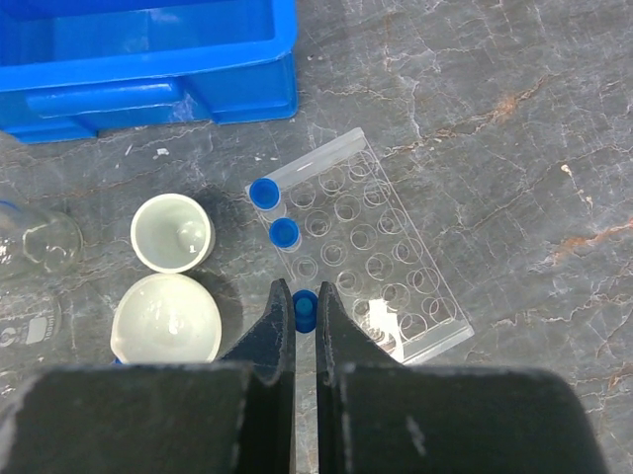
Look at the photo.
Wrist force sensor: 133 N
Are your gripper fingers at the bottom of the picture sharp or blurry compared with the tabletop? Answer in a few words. Blurrier toward the bottom edge.
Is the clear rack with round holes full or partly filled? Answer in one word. Partly
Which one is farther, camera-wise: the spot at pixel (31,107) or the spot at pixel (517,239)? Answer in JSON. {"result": "spot at pixel (517,239)"}
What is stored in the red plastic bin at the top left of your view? The bin is blue, not red.
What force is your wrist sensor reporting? My wrist force sensor is reporting 133 N.
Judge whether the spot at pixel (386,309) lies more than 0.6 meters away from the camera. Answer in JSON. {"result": false}
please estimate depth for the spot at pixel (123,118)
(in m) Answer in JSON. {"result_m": 0.240}
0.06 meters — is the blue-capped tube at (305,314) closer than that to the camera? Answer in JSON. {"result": false}
